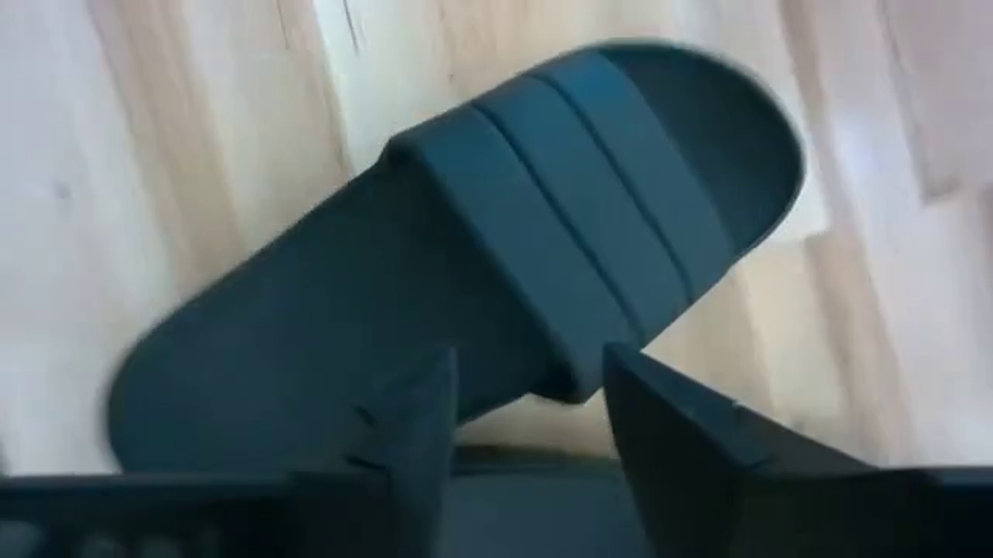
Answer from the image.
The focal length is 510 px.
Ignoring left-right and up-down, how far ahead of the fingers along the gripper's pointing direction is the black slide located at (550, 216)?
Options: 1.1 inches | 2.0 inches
2.0 inches
